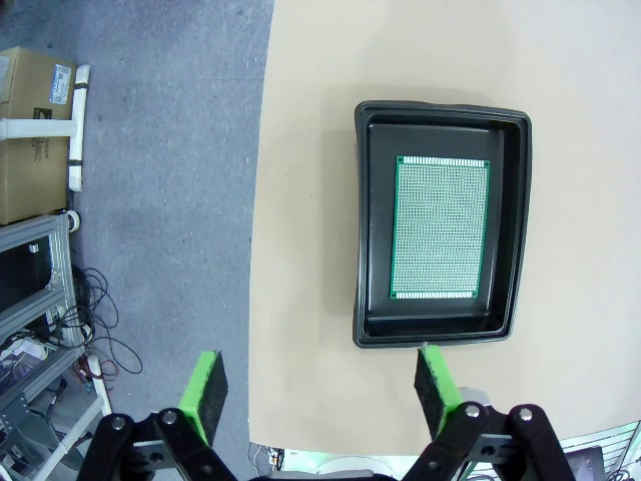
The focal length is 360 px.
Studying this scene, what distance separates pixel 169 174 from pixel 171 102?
0.832 ft

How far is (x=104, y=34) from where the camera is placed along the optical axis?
3.390ft

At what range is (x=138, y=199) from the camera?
1.197 metres

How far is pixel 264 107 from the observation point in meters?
0.268

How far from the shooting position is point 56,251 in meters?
1.089

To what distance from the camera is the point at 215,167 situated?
1159mm

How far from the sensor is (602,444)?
52.5 centimetres

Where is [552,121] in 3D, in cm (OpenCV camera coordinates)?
(20.3, -10.8, 25.9)

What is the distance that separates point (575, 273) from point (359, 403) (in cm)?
25.2

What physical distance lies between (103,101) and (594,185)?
1.442 meters

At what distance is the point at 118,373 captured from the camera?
1.406 meters

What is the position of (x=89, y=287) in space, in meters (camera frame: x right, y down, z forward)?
(-0.975, 0.177, 1.298)

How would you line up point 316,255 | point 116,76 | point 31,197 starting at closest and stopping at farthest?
point 316,255
point 31,197
point 116,76

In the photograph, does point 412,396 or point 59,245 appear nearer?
point 412,396

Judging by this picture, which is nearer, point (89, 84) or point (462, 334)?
point (462, 334)

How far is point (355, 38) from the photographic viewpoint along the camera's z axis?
0.824 feet

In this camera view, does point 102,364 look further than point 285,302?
Yes

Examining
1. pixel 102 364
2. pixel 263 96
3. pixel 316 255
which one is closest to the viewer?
pixel 263 96

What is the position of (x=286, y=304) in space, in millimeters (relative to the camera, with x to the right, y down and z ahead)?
(-30, 51, 309)

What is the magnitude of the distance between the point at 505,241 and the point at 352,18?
0.220m

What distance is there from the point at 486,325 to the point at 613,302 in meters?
0.176

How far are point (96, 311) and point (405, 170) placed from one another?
1.511m

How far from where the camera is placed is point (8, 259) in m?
0.877
